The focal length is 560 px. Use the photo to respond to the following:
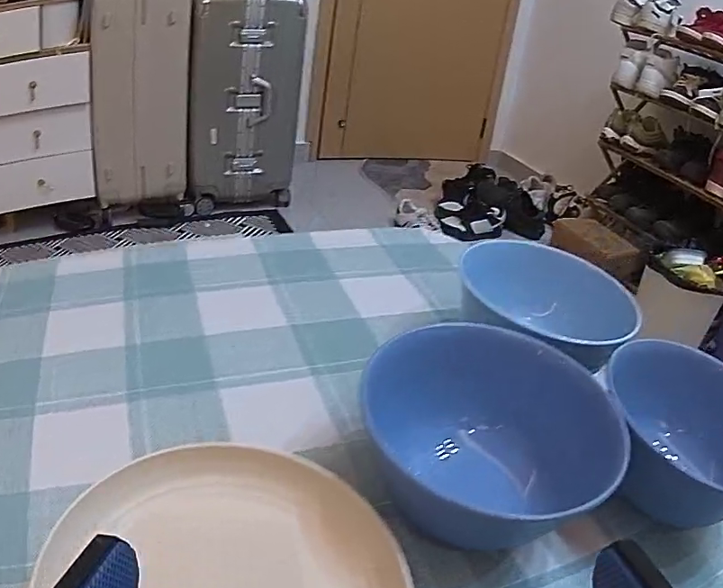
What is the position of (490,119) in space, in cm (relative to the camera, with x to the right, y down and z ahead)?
(62.7, -88.1, 260.9)

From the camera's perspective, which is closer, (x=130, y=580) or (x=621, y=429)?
(x=130, y=580)

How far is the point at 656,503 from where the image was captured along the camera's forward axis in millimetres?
317

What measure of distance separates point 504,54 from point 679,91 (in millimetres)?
1198

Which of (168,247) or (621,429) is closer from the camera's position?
(621,429)

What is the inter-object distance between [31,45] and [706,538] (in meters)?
1.769

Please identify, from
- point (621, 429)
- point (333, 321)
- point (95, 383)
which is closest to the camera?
point (621, 429)

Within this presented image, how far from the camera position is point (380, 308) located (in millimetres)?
554

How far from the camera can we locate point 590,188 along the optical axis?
2165mm

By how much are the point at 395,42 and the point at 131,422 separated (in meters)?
2.212

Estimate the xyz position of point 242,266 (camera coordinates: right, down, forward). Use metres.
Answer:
(-0.129, -0.031, 0.594)

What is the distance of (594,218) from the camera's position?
6.155ft

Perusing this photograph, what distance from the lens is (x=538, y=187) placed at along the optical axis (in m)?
2.095

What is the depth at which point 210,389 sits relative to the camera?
42.0cm

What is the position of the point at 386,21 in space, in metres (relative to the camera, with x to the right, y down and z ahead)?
(0.102, -1.164, 2.147)

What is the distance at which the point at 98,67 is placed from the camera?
138.9 centimetres

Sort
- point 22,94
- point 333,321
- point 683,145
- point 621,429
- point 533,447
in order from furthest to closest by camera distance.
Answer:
point 683,145
point 22,94
point 333,321
point 533,447
point 621,429

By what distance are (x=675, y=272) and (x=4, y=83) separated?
1854 mm

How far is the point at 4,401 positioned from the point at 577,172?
2293mm

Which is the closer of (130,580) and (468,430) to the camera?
(130,580)

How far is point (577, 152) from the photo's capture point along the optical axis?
86.49 inches

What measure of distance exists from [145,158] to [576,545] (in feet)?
5.331

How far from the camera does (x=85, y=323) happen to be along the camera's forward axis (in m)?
0.476
